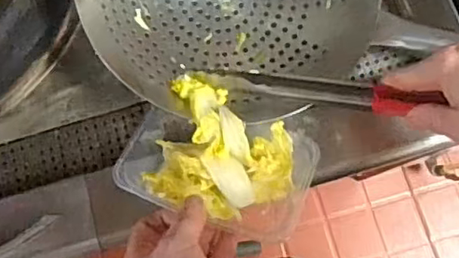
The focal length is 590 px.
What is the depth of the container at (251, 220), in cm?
51.8
